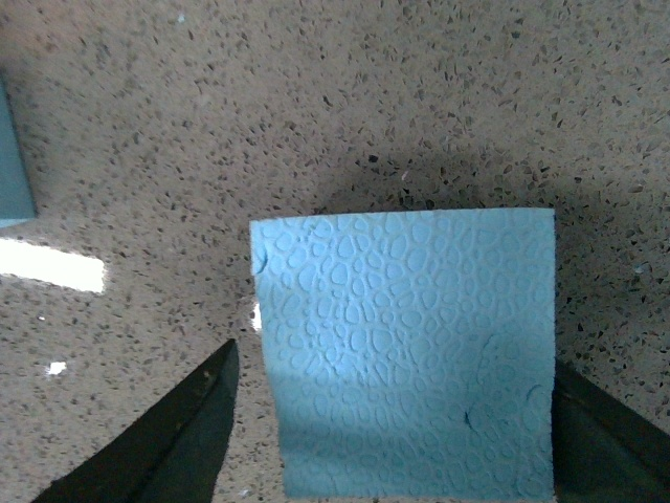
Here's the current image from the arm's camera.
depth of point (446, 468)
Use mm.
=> 79 millimeters
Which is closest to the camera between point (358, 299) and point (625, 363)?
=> point (358, 299)
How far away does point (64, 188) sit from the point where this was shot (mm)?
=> 152 millimeters
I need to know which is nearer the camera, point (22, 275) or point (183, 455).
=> point (183, 455)
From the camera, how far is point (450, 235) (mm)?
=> 75 millimeters
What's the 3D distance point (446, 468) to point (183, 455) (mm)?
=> 49 millimeters
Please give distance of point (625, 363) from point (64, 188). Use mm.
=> 199 millimeters
